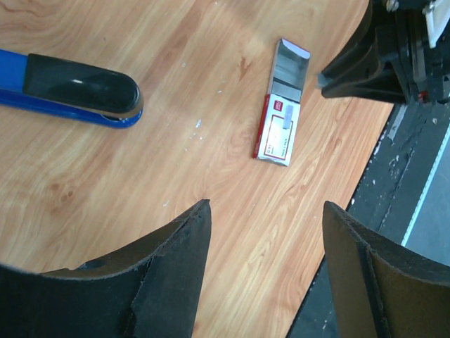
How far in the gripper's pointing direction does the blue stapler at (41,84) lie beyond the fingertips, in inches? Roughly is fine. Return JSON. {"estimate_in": 3}
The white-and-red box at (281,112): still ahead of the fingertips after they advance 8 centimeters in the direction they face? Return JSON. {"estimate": true}
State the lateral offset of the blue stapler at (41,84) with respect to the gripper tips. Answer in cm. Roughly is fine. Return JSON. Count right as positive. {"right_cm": -14}
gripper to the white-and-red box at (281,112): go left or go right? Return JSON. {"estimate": "right"}
